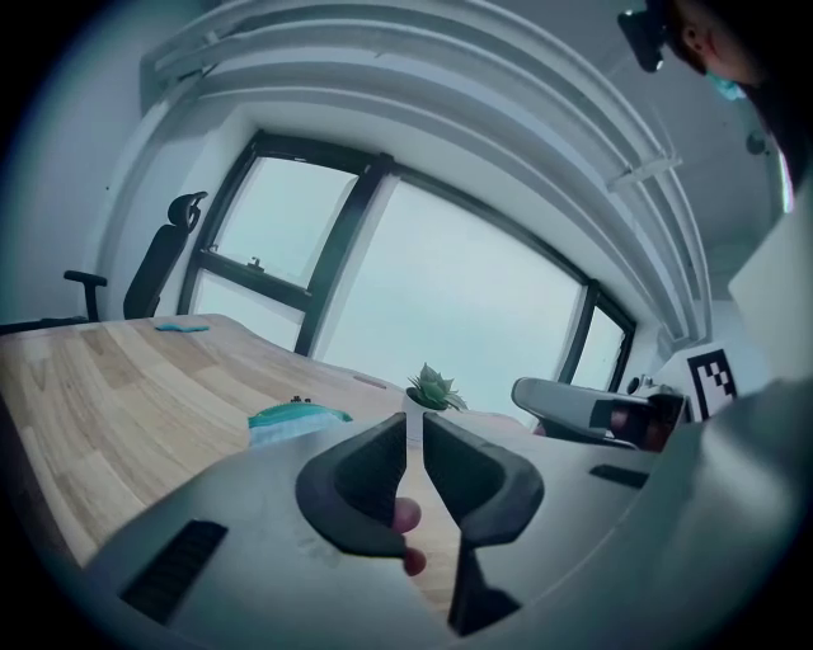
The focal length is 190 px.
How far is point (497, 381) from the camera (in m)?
1.13
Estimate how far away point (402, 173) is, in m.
0.91
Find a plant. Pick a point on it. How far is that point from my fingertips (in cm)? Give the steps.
Where the fingertips would meet: at (423, 410), depth ≈ 11.0 cm
Plant: at (433, 391), depth ≈ 42.4 cm
Forward = object depth − fingertip depth = 42.4 − 11.0 = 31.4 cm
Right of the fingertips ≈ 4.6 cm
Down from the fingertips ≈ 10.5 cm
Total distance = √(forward² + right² + down²) = √(31.4² + 4.6² + 10.5²) = 33.4 cm
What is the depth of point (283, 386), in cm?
40.3
